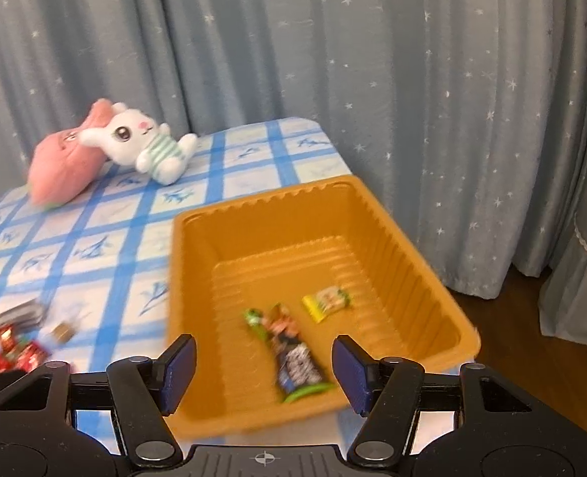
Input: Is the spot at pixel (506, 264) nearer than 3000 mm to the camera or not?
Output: yes
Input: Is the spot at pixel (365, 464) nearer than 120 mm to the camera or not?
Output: yes
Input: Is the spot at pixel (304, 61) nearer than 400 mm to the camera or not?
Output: no
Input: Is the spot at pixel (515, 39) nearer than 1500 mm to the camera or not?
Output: yes
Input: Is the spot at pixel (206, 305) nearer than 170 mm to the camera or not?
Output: no
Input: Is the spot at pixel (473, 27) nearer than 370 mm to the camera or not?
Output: no
